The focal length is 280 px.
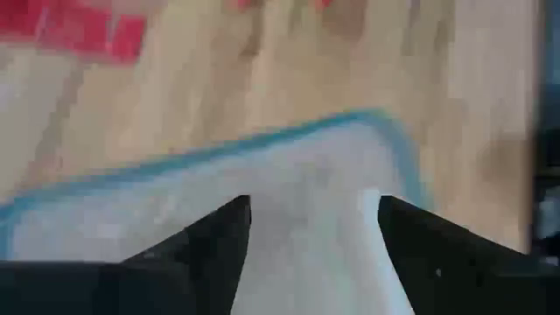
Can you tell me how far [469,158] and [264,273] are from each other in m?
0.22

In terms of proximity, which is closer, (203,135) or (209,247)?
(209,247)

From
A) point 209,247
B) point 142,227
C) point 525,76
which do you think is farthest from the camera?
point 525,76

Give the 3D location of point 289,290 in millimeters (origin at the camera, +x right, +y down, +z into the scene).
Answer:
(5, 105, 228)

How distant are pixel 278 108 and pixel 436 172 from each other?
0.16 meters

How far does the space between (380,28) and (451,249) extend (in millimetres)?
259

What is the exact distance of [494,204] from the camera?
0.26 meters

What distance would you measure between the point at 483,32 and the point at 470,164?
0.447ft

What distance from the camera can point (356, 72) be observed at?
0.859 ft

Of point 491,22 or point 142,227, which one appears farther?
point 491,22

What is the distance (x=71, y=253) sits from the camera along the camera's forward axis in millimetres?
211

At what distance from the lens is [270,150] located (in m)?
0.24

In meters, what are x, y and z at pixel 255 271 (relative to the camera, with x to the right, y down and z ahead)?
(-0.022, 0.089, 0.227)

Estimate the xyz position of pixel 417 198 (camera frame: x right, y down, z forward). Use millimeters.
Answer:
(122, 34, 253)

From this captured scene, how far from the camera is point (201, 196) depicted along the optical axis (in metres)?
0.23

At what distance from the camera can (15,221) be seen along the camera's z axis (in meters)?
0.21

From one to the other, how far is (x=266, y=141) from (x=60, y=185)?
0.16 meters

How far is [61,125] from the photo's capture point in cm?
22.4

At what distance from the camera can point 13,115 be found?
22.0cm

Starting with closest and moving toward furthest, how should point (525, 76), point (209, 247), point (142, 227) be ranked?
point (209, 247) < point (142, 227) < point (525, 76)

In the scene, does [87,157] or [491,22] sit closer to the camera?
[87,157]

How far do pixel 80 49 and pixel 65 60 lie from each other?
0.01 metres

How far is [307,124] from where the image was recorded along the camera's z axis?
9.83 inches
